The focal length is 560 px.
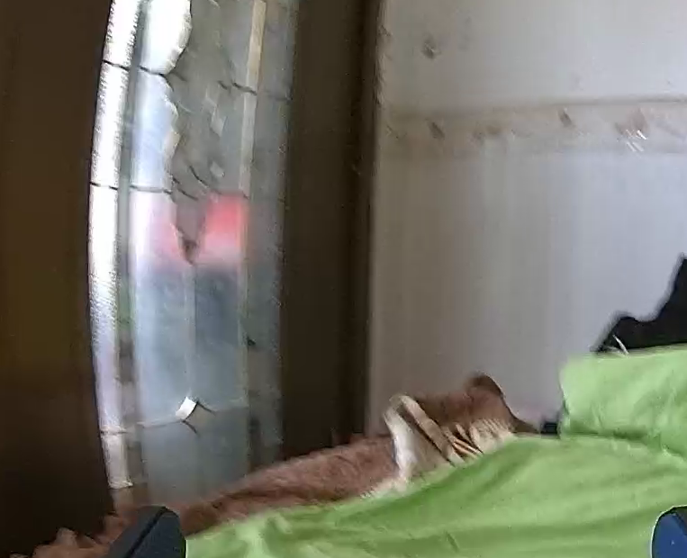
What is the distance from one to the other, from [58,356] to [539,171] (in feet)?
2.879

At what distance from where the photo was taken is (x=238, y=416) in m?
0.964

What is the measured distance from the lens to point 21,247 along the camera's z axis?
0.667 m

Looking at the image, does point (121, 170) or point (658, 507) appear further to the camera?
point (121, 170)

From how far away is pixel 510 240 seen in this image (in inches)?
40.60

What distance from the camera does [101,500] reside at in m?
0.753

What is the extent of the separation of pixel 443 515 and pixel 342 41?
0.943 meters

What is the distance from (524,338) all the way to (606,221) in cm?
27.5

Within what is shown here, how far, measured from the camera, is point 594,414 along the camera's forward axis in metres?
0.612

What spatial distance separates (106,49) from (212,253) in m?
0.384

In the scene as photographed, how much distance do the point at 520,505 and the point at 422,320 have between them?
0.722 metres

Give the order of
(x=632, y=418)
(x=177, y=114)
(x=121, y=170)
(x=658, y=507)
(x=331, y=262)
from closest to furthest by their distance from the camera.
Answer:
(x=658, y=507) < (x=632, y=418) < (x=121, y=170) < (x=177, y=114) < (x=331, y=262)

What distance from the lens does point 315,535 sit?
418 mm

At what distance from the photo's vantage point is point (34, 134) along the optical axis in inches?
26.29

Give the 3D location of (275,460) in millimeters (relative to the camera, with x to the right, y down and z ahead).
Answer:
(-135, 343, 1017)

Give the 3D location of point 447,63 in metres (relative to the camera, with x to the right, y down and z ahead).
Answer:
(0.213, -0.475, 1.132)

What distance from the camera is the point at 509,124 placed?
1032mm

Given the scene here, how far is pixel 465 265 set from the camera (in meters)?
1.107

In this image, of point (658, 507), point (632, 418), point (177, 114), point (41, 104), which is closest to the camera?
point (658, 507)

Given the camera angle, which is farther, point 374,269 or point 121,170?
point 374,269

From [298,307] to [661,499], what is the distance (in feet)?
2.455

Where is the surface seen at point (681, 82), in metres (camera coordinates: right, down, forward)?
(0.565, -0.364, 0.790)

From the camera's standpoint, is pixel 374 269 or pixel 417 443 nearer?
pixel 417 443
